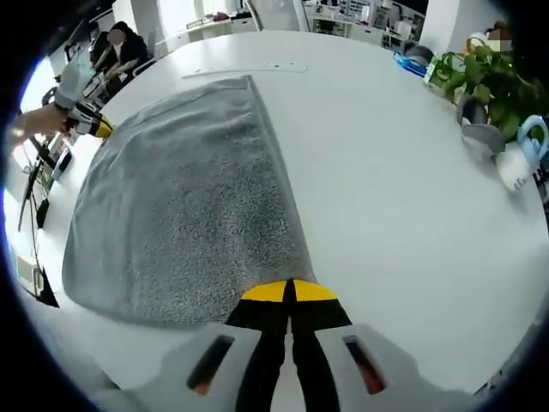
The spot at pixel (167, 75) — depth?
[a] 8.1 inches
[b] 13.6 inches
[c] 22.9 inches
b

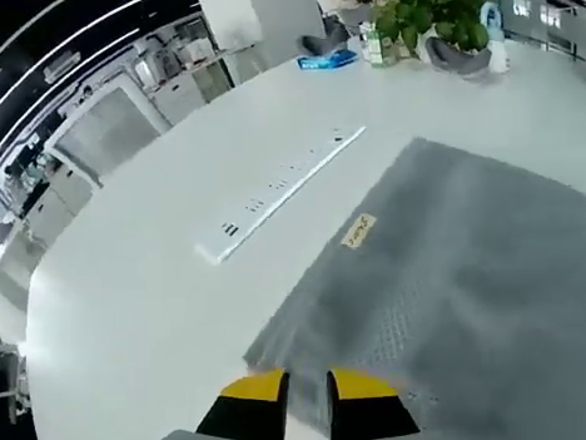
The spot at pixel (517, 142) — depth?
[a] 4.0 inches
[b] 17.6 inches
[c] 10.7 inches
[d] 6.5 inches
c

